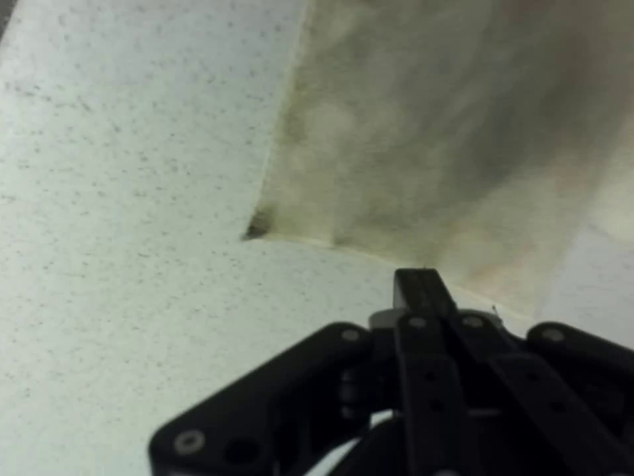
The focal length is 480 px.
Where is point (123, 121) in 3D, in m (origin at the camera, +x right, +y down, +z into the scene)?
(-0.071, -0.043, 0.180)

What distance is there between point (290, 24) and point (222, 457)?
0.138 metres

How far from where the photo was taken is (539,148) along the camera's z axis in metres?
0.210

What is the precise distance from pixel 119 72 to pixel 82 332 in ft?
0.447

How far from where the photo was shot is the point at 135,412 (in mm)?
287

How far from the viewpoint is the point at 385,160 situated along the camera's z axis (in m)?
0.203

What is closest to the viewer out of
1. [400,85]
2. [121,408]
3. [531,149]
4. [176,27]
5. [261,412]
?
[261,412]

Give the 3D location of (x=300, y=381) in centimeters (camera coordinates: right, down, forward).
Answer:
(-0.3, 3.0, 10.2)

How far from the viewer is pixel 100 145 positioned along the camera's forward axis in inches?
7.28

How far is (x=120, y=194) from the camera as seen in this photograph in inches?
7.82

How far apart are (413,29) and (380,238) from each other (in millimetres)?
95

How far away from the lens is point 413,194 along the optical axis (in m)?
0.216

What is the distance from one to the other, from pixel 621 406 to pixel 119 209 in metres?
0.185

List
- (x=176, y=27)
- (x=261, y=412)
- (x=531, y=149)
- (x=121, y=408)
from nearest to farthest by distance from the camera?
(x=261, y=412) < (x=176, y=27) < (x=531, y=149) < (x=121, y=408)

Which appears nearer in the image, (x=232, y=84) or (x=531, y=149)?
(x=232, y=84)

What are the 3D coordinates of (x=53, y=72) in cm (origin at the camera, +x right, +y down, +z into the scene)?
(-9.0, -5.6, 16.7)

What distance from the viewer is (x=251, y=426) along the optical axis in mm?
91

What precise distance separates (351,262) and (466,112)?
8.7 centimetres

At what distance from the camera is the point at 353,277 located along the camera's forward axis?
244mm

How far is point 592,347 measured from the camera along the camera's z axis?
0.114m

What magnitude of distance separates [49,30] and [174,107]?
44 mm

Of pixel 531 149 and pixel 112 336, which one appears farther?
pixel 112 336

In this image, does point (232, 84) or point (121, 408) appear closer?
point (232, 84)
